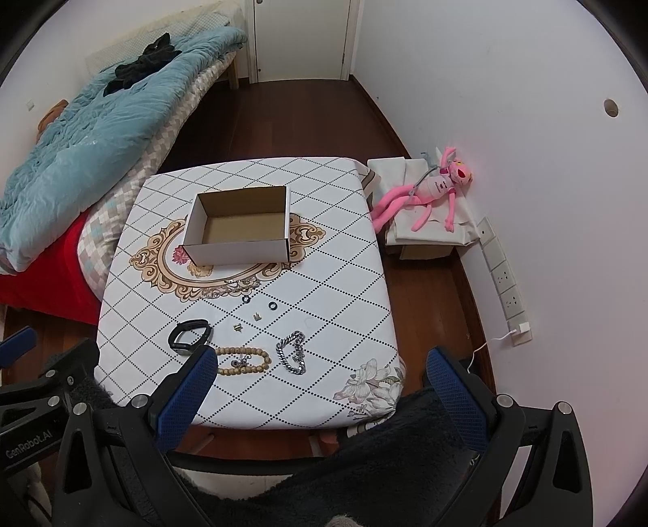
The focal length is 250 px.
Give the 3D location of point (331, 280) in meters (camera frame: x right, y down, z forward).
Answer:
(0.015, 0.009, 0.423)

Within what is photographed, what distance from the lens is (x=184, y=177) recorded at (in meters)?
0.52

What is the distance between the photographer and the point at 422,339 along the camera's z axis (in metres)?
0.83

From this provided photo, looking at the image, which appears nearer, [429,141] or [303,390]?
[303,390]

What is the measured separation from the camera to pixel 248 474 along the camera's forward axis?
288 millimetres

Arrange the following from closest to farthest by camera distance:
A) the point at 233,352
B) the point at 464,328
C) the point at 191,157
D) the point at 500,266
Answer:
the point at 233,352 → the point at 500,266 → the point at 464,328 → the point at 191,157

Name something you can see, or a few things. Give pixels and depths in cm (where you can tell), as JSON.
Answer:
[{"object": "silver chain", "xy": [293, 352]}, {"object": "pink plush", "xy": [431, 190], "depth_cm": 81.5}]

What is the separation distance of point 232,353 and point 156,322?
155 mm

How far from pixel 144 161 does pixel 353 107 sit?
1.57 meters

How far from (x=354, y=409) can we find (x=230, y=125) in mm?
1729

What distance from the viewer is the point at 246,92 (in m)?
1.65

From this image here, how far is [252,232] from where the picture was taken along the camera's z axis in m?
0.45

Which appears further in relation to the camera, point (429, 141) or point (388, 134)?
point (388, 134)

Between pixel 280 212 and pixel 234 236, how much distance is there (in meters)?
0.10

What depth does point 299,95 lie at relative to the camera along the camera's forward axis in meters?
1.62

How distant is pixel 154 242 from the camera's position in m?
0.43

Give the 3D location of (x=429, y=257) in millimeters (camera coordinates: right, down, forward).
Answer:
(401, -67, 878)

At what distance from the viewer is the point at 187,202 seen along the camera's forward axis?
484mm
